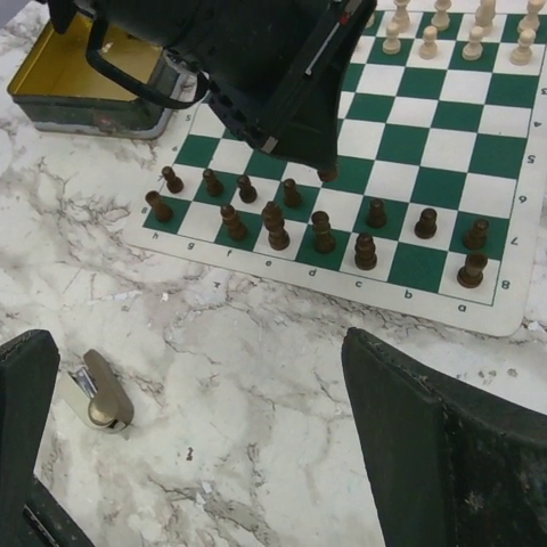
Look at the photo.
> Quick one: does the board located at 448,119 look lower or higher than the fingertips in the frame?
Higher
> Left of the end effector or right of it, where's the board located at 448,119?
Right!
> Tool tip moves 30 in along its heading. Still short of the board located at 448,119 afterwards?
No
